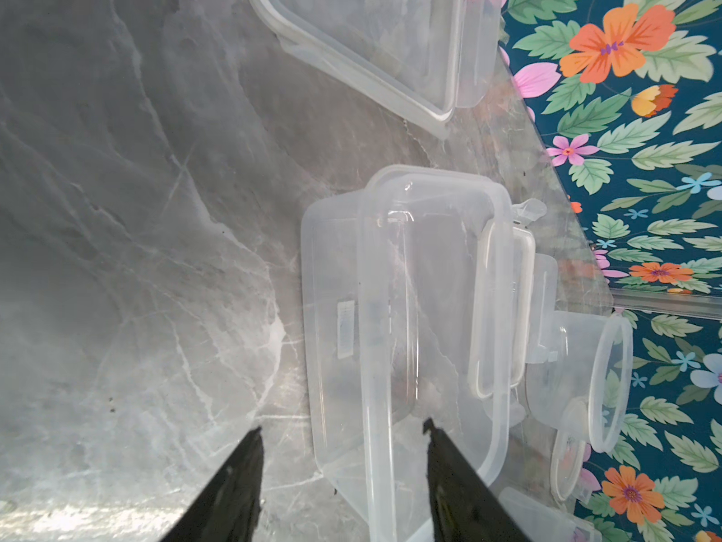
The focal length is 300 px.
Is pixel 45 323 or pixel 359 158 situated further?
pixel 359 158

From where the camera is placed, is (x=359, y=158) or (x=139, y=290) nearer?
(x=139, y=290)

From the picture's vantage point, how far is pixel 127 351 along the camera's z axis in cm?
12.5

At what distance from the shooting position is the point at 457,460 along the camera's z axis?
7.8 centimetres

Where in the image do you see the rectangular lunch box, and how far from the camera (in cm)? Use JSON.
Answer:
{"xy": [400, 305], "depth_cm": 23.4}

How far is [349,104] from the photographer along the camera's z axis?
0.630 ft

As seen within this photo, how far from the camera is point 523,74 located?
13.81 inches

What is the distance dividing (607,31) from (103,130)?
1.351ft

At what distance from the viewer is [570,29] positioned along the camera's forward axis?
0.301 metres

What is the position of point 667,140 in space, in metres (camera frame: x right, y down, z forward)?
(0.362, -0.144, 0.371)

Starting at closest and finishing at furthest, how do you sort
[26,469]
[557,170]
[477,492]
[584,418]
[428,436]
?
1. [477,492]
2. [26,469]
3. [428,436]
4. [584,418]
5. [557,170]

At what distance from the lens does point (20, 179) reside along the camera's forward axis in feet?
0.338

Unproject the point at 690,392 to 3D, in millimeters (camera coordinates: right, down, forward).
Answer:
(638, 220, 604)

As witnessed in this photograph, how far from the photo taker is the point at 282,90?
164 millimetres

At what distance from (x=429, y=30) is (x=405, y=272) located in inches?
6.97

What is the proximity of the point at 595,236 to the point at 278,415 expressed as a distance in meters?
0.641

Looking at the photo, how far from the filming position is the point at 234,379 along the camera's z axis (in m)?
0.155

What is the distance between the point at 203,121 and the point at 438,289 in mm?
204
